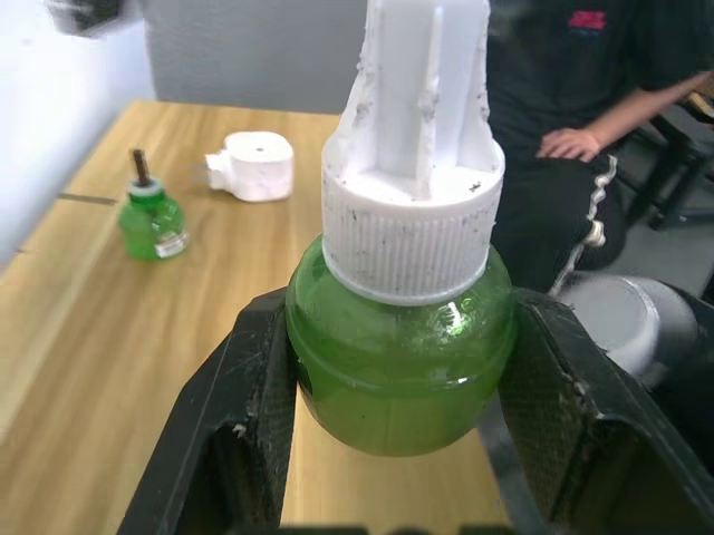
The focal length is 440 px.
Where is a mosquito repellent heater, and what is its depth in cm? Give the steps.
Location: (254, 166)
Edges: (206, 167), (292, 167)
Size in the image = 292 − 206 = 86 px
True size ≈ 7.6 cm
Distance = focal length × true size / size in the image = 440 × 7.6 / 86 = 38.9 cm
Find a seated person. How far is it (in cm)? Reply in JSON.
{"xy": [580, 112], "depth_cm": 89.4}
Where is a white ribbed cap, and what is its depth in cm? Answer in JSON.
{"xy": [412, 239], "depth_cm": 5.7}
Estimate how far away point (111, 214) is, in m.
0.365
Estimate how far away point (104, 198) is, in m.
0.380
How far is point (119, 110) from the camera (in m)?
0.544
